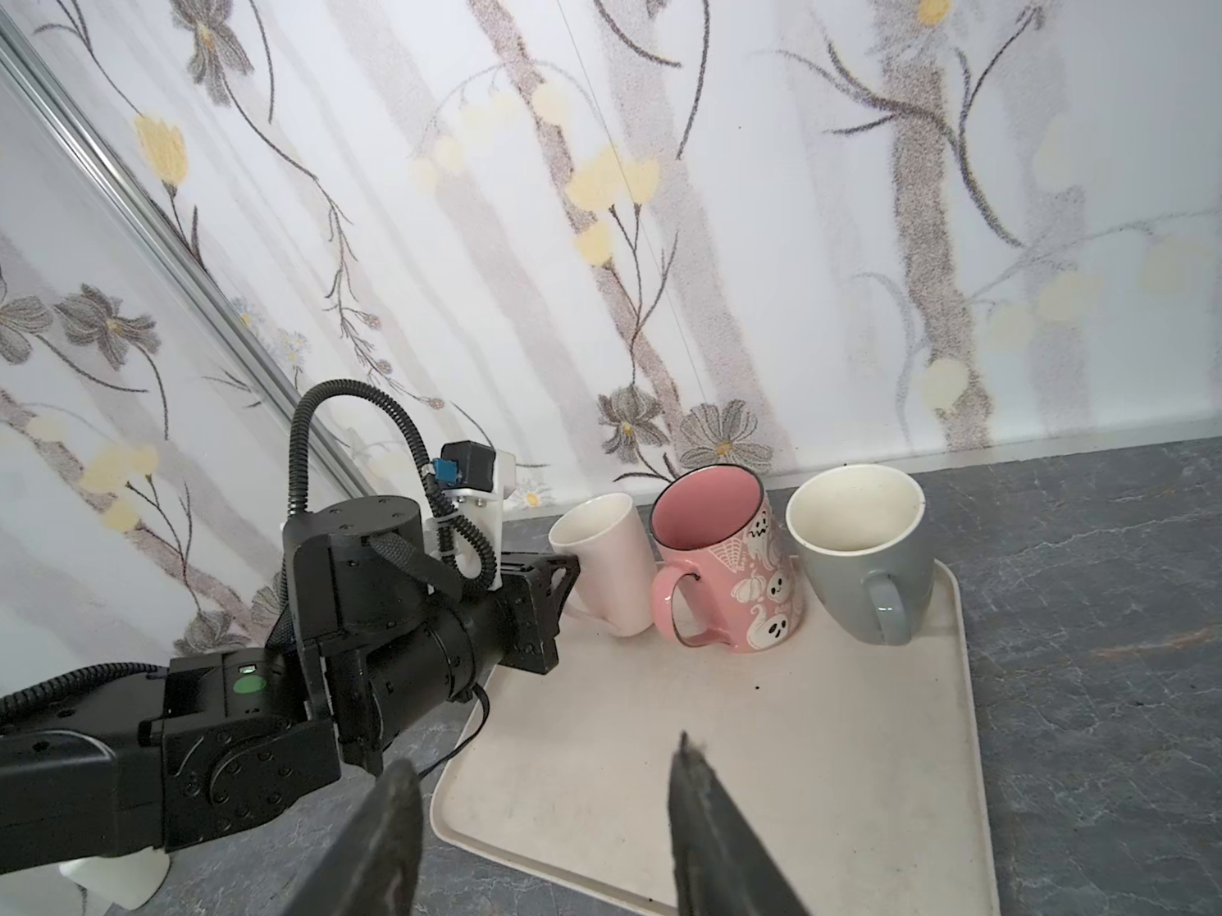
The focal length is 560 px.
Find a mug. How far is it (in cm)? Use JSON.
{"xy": [725, 596], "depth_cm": 40.0}
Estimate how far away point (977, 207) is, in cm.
41.4
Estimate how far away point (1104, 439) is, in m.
0.44
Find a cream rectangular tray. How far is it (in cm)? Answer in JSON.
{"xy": [828, 726], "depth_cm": 37.1}
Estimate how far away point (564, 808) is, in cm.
42.1
